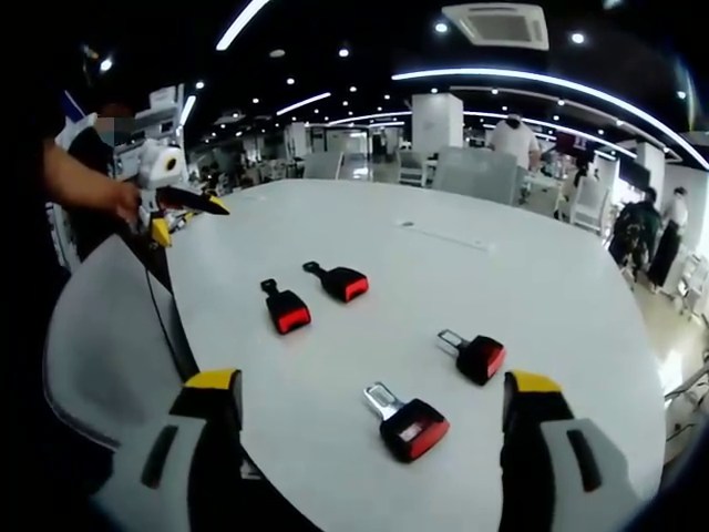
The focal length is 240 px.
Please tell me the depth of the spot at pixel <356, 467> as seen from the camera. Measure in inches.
About 6.0 inches from the camera.
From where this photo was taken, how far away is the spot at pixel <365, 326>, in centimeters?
31.2 centimeters from the camera.
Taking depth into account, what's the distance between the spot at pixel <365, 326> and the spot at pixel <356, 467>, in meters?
I get 0.187 meters.
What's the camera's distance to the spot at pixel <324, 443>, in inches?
Around 6.8 inches.
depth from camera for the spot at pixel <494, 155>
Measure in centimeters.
Around 93.1 centimeters.
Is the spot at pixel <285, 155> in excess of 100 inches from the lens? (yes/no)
Yes.
